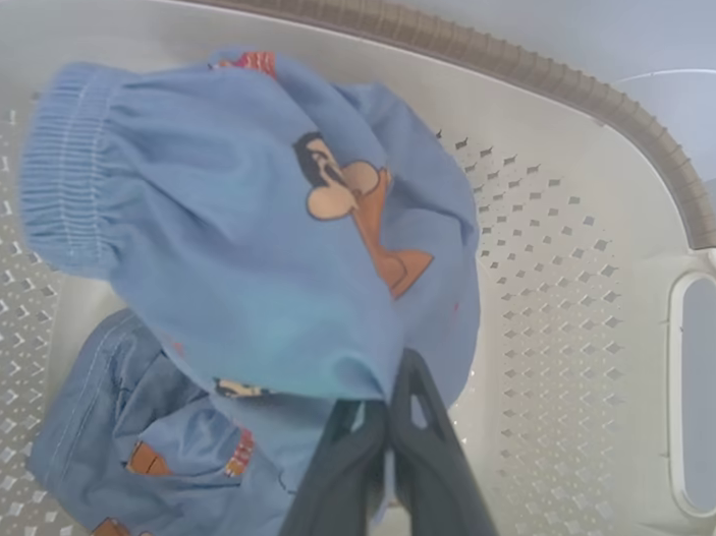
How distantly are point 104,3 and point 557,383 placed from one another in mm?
216

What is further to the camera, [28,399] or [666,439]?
[28,399]

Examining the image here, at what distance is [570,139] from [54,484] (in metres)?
0.26

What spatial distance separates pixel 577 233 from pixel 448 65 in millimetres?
89

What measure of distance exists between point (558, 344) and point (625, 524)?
0.245 feet

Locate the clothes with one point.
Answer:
(241, 224)

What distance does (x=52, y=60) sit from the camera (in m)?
0.16

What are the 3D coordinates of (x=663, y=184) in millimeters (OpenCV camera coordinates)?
(111, -30, 172)

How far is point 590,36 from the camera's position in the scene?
0.19m

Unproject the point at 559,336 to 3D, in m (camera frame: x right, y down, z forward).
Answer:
(0.090, 0.031, 0.216)

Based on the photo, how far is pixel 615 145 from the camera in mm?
177

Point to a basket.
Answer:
(566, 72)

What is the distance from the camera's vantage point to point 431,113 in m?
0.19

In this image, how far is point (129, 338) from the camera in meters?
0.24

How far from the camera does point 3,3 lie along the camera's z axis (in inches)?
5.53

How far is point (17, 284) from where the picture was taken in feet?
0.76

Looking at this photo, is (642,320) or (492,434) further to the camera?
(492,434)

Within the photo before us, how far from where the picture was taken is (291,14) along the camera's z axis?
15.6 cm
